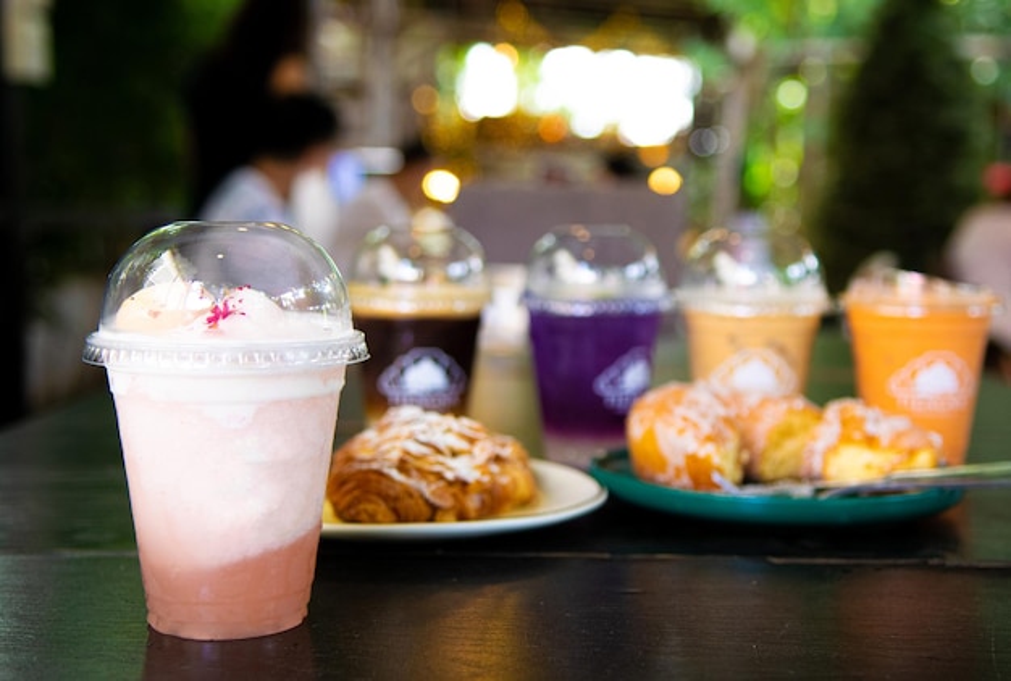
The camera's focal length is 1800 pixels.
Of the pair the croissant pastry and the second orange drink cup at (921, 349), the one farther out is the second orange drink cup.
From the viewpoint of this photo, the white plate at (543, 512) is 92 centimeters away.
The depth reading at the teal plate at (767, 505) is 93 centimeters.
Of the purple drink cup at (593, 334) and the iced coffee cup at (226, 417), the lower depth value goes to the iced coffee cup.
